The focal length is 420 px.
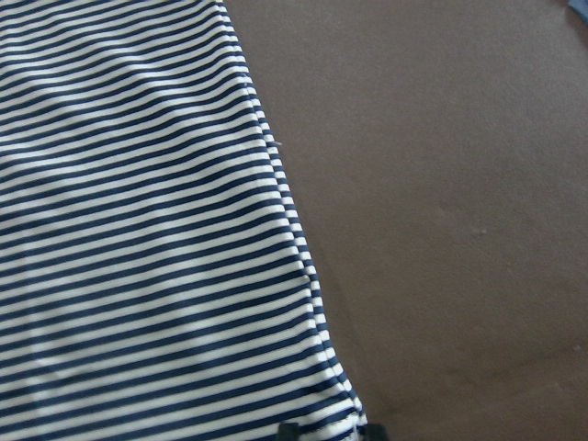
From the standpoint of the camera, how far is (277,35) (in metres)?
0.21

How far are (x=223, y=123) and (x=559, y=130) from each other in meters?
0.15

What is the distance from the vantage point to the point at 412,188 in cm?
18.0

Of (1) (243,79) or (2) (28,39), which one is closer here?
(1) (243,79)

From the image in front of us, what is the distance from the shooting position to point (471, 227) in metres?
0.17

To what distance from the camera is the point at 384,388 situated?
0.16 m

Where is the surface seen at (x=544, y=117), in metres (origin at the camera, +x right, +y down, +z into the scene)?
(0.108, -0.044, 0.184)

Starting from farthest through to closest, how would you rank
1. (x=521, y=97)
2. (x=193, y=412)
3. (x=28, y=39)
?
(x=28, y=39) → (x=521, y=97) → (x=193, y=412)

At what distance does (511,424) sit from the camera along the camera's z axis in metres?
0.15

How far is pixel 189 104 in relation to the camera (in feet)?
0.65

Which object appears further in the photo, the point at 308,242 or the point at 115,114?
the point at 115,114

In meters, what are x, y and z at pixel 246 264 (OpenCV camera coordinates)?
(-0.020, 0.019, 0.176)

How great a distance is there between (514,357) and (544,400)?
0.056 ft

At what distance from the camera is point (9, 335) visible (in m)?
0.18

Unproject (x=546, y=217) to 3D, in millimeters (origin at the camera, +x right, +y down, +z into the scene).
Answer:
(102, -1, 172)

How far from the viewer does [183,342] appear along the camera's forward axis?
0.17 metres

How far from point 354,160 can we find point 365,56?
0.05 metres

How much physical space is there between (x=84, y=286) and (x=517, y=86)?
208 mm

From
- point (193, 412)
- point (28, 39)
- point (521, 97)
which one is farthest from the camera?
point (28, 39)

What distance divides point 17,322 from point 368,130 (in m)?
0.17

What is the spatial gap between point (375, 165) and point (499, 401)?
10.3 centimetres

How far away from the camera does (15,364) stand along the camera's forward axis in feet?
0.57

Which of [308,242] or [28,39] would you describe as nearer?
[308,242]
